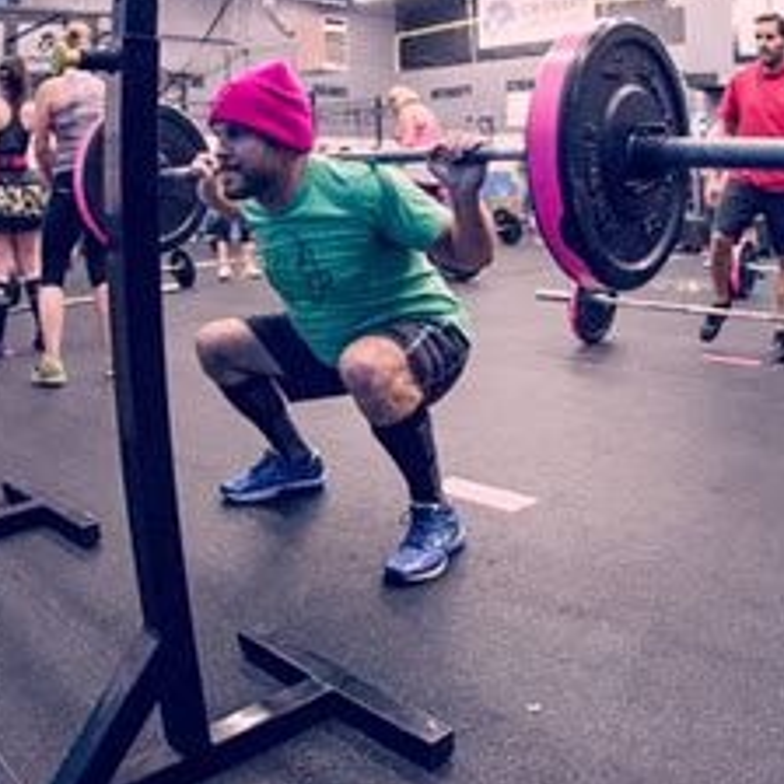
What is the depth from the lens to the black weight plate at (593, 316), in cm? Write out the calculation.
Edge pixels: (586, 288), (586, 346)
Physical size across the view: about 23.5 cm
Size in the image = 346 - 288 = 58 px
Focal length: about 940 px
Distance = focal length * physical size / size in the image = 940 * 23.5 / 58 = 380.9 cm
